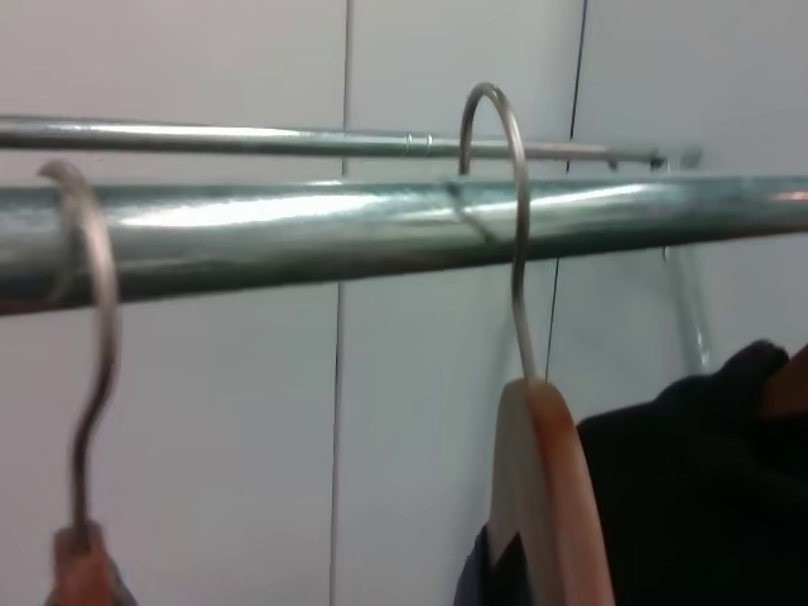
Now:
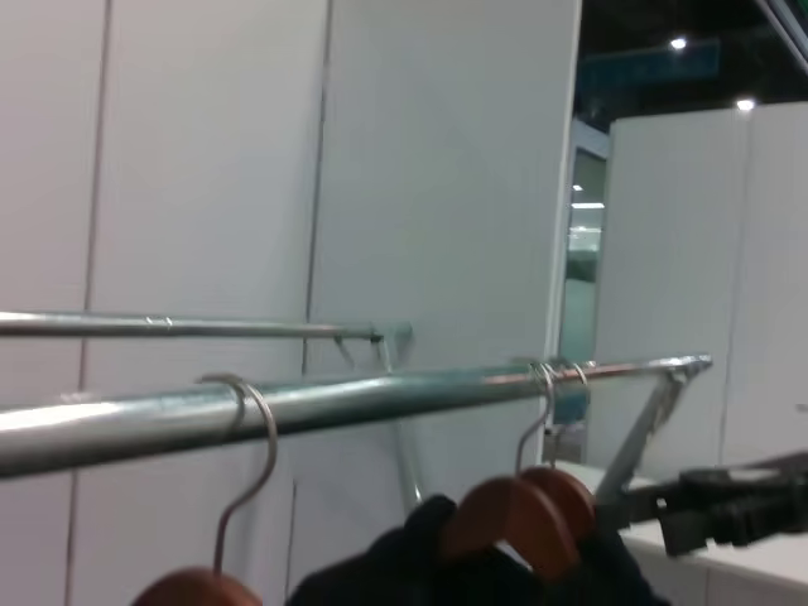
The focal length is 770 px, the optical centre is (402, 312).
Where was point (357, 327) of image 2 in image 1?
[636, 148]
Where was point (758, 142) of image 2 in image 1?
out of view
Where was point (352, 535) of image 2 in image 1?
[614, 378]
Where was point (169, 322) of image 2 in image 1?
[430, 141]
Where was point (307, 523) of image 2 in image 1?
[563, 362]
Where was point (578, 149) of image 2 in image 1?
out of view
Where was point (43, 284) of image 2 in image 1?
[304, 105]
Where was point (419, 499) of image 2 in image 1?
[700, 345]
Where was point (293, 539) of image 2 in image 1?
[548, 377]
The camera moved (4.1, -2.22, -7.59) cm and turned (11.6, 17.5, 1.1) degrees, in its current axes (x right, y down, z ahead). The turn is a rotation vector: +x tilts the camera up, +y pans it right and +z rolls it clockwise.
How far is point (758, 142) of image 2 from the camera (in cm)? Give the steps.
Match in image 1: out of view, so can't triangulate
Depth: about 212.2 cm
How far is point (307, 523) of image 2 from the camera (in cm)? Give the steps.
Match in image 1: (563, 362)
Lens distortion: small
With the camera's turn undone = (563, 362) rotated by (-11.6, -17.5, -1.1) degrees = (328, 521)
Parallax in x = 328 - 307 = 21 px
Pixels from centre = 328 - 402 = -74 px
Depth = (focal length * move right - pixels from centre * move ahead) / parallax = (770 * 4.1 - (-74) * (-7.59)) / 21 = (3157 - 561.66) / 21 = 2595.34 / 21 = 123.6 cm
